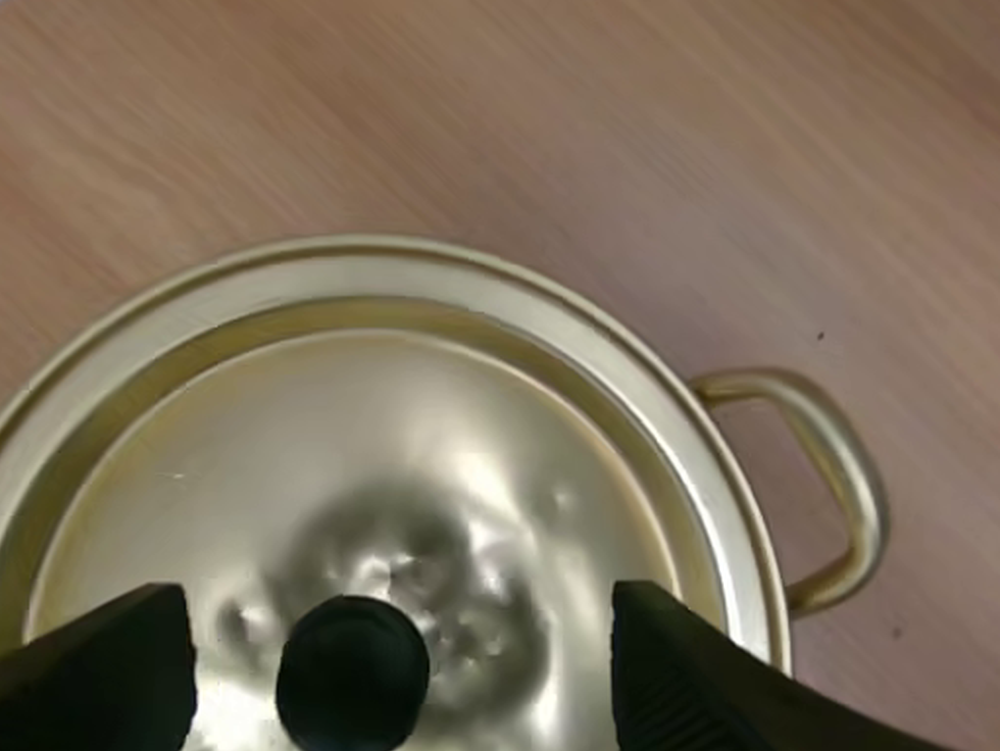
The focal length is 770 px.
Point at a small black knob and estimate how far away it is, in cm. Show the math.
Position in the image: (351, 681)
Endpoints: (277, 681), (428, 681)
Apparent size = 428 − 277 = 151 px
True size ≈ 2.5 cm
Depth = focal length × true size / apparent size = 770 × 2.5 / 151 = 12.7 cm
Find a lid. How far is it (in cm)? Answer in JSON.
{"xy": [430, 459], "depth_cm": 15.7}
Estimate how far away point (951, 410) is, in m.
0.248
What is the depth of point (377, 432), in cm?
15.8
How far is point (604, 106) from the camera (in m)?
0.257
